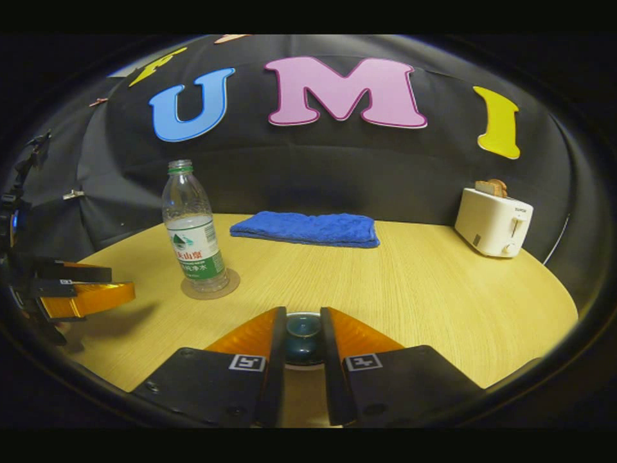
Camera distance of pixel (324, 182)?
about 54.5 cm

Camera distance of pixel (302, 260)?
about 39.0 cm

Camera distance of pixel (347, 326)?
about 10.9 cm

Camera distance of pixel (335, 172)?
about 52.1 cm

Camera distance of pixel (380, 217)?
about 58.2 cm

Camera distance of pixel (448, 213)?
about 51.8 cm

